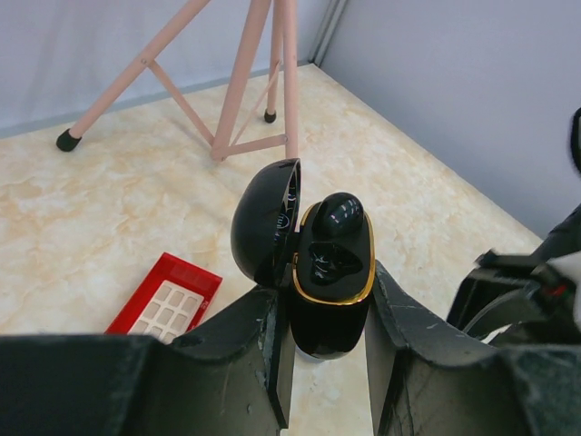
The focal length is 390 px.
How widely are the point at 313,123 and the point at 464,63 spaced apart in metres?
0.33

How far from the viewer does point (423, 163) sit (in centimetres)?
76.7

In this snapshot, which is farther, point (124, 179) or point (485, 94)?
point (485, 94)

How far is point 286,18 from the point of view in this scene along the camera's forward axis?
36.9 centimetres

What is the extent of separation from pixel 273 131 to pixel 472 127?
0.43 meters

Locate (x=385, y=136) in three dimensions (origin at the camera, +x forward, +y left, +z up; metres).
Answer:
(0.785, -0.195, 0.166)

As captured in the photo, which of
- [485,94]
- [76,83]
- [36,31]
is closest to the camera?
[36,31]

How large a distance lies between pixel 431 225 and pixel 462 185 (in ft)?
0.60

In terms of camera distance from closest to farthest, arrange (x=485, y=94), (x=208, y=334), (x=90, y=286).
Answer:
(x=208, y=334) < (x=90, y=286) < (x=485, y=94)

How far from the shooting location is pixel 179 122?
1.962 ft

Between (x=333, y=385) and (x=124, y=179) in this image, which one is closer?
(x=333, y=385)

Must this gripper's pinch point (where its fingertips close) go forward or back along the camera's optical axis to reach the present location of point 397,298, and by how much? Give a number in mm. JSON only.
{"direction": "back", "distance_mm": 49}

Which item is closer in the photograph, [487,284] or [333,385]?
[487,284]

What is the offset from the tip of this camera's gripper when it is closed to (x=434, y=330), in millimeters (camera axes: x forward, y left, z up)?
(-70, -15, -4)

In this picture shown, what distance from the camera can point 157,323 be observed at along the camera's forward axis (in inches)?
15.22

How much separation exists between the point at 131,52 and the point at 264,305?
581 mm

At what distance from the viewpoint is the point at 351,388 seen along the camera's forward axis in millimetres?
406

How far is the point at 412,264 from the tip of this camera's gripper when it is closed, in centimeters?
44.6

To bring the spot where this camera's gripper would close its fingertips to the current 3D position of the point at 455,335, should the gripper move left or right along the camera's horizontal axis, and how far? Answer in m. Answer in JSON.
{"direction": "right", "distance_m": 0.018}

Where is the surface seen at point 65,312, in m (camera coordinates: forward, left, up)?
(0.370, 0.200, -0.084)

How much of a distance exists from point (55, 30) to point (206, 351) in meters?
0.54

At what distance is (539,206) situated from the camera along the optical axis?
0.77m

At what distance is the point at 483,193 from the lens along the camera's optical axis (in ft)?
2.73

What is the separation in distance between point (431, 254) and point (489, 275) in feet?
1.05

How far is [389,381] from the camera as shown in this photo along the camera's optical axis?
7.0 centimetres

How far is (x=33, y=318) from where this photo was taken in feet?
1.18

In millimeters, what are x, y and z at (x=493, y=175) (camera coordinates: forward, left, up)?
(802, -437, 91)
